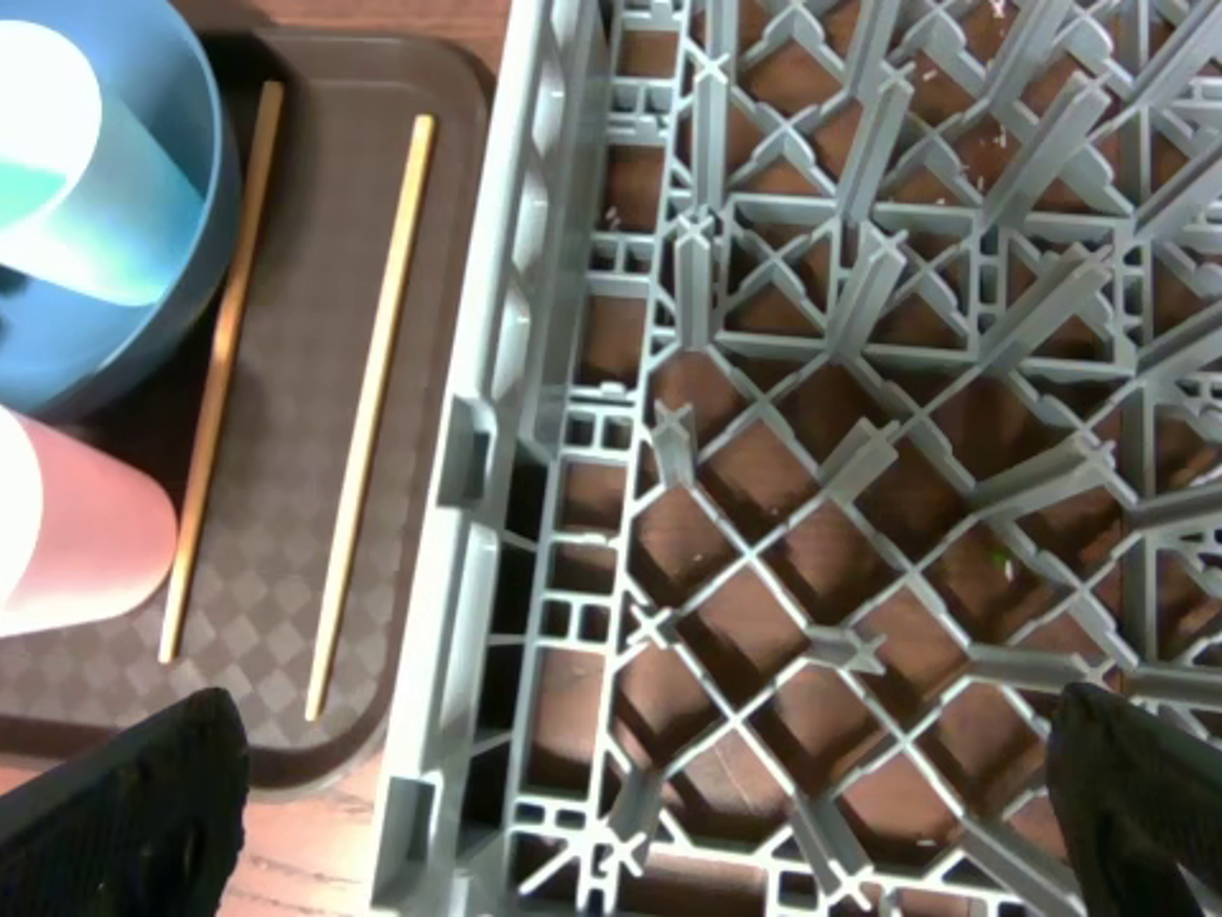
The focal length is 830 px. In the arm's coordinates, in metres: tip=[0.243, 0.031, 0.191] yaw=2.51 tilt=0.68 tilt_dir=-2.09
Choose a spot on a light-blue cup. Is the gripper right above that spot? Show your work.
Light-blue cup: at (16, 164)
Where the gripper would land: (683, 692)
Offset right in the image ~ -0.233 m
Offset up in the image ~ 0.179 m
Image right, in the arm's axes = (cos(yaw), sin(yaw)) = (cos(2.51), sin(2.51)) = (-0.807, 0.590)
Image up, in the arm's axes = (-sin(yaw), cos(yaw)) = (-0.590, -0.807)
Move = offset right * image right + offset up * image up = -0.233 * (-0.807, 0.590) + 0.179 * (-0.590, -0.807) = (0.082, -0.282) m
New position = tip + move = (0.243, 0.031) + (0.082, -0.282) = (0.325, -0.251) m
Distance to move = sqrt(0.082**2 + (-0.282)**2) = 0.294 m
Lined up (within 0.02 m)? 0.294 >= 0.02, so no
